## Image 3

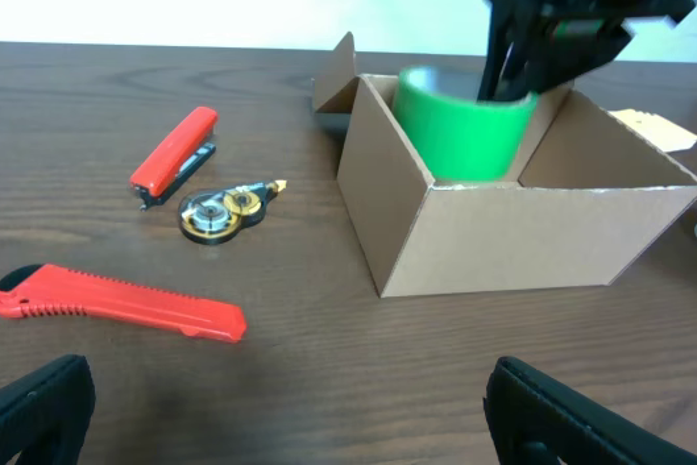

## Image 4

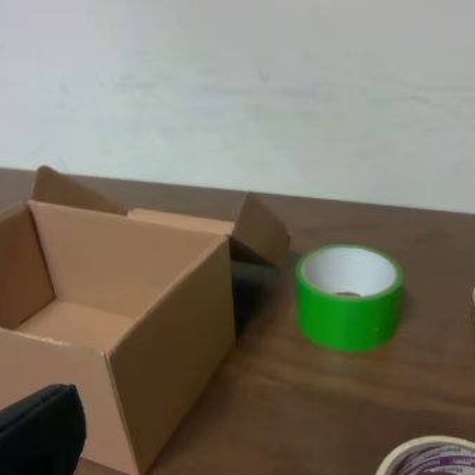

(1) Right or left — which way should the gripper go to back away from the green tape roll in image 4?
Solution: left
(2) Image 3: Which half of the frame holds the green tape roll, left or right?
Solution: right
